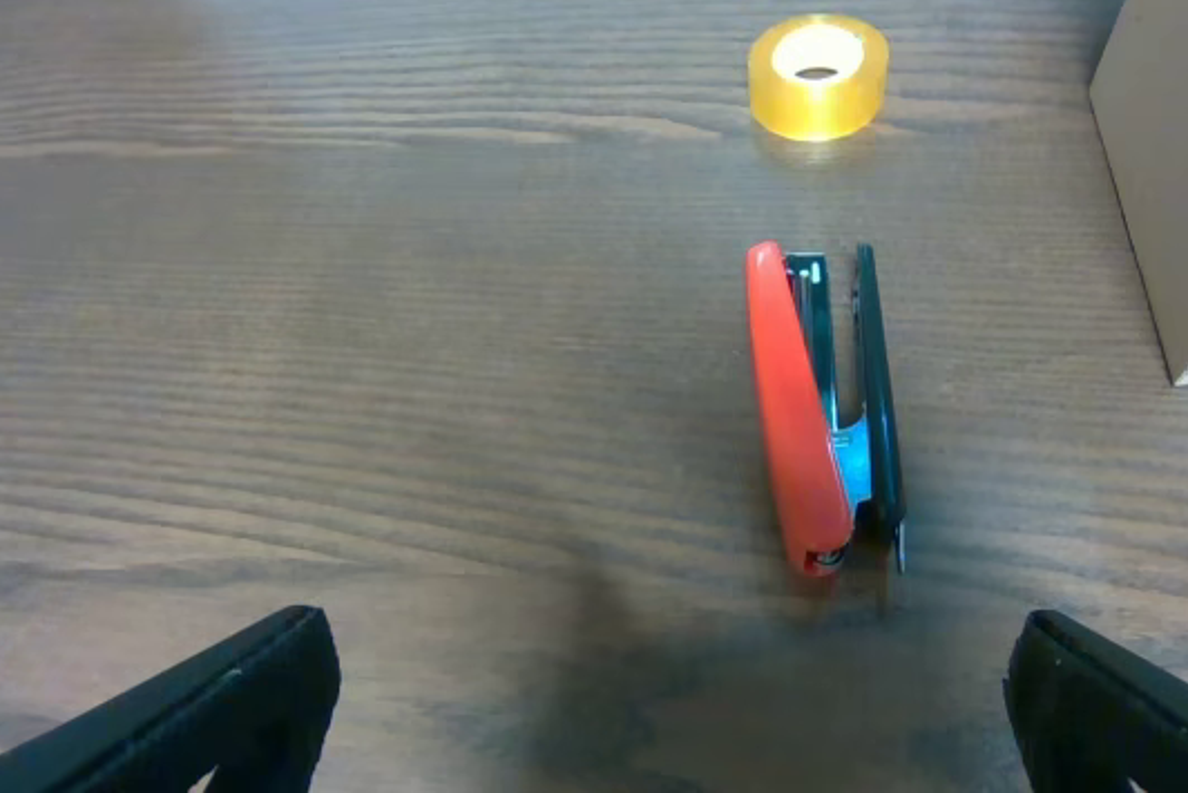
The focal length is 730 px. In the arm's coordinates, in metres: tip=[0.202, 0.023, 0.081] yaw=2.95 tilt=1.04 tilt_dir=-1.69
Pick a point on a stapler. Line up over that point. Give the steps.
Stapler: at (836, 483)
Where the gripper would land: (707, 744)
Offset right in the picture ≈ 0.034 m
Offset up in the picture ≈ 0.055 m
Picture right, in the arm's axes = (cos(yaw), sin(yaw)) = (cos(2.95), sin(2.95)) = (-0.982, 0.190)
Picture up, in the arm's axes = (-sin(yaw), cos(yaw)) = (-0.190, -0.982)
Move = offset right × picture right + offset up × picture up = 0.034 × (-0.982, 0.190) + 0.055 × (-0.190, -0.982) = (-0.044, -0.048) m
Target = tip + move = (0.202, 0.023) + (-0.044, -0.048) = (0.158, -0.025) m
Length of the move = √((-0.044)² + (-0.048)²) = 0.065 m
Lined up before moving (within 0.02 m)? 0.065 ≥ 0.02, so no
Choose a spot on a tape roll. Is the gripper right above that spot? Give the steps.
Tape roll: at (822, 54)
Where the gripper would land: (707, 744)
Offset right in the picture ≈ 0.052 m
Offset up in the picture ≈ 0.236 m
Picture right, in the arm's axes = (cos(yaw), sin(yaw)) = (cos(2.95), sin(2.95)) = (-0.982, 0.190)
Picture up, in the arm's axes = (-sin(yaw), cos(yaw)) = (-0.190, -0.982)
Move = offset right × picture right + offset up × picture up = 0.052 × (-0.982, 0.190) + 0.236 × (-0.190, -0.982) = (-0.096, -0.222) m
Target = tip + move = (0.202, 0.023) + (-0.096, -0.222) = (0.106, -0.199) m
Length of the move = √((-0.096)² + (-0.222)²) = 0.242 m
Lined up (within 0.02 m)? 0.242 ≥ 0.02, so no
